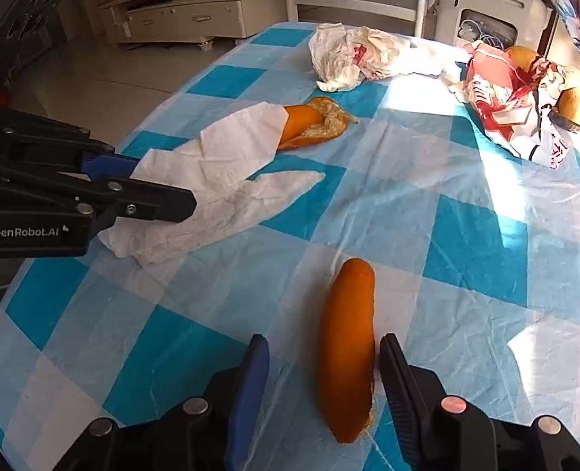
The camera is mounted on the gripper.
**Question:** Checking: how far is the smaller orange peel at <348, 344> from my camera right now? A rough figure will do.
**Answer:** 11 centimetres

**Question:** closer one? pixel <470, 234> / pixel <480, 43>
**Answer:** pixel <470, 234>

**Question:** Please compare pixel <260, 240> and pixel <148, 122> and say which is nearer to the camera.
**Answer:** pixel <260, 240>

